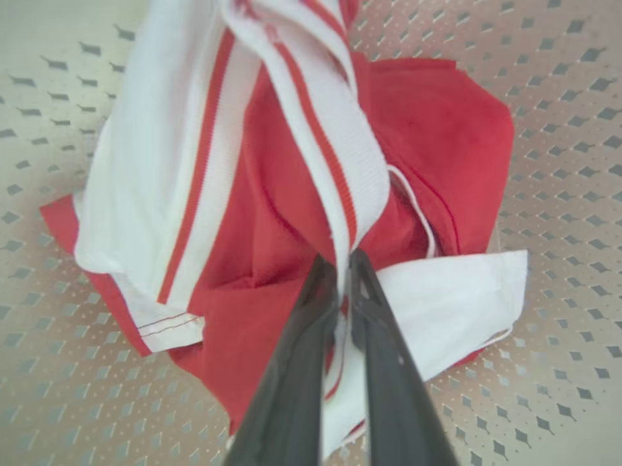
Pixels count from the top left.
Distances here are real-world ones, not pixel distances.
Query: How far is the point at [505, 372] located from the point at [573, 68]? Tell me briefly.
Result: The distance is about 143 mm.
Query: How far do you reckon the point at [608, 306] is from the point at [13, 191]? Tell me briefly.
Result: roughly 274 mm
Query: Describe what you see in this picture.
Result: A dark gripper is holding a piece of red and white fabric over a pale surface dotted with small diamond-shaped holes.
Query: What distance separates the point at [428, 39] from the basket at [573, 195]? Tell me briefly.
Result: Close to 103 mm.
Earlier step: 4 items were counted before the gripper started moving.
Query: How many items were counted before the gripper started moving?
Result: 4 items
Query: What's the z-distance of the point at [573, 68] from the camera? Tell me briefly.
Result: The point at [573, 68] sits about 115 mm away.
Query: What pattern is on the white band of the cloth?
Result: Red stripe
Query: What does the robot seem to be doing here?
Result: Picking up fabric
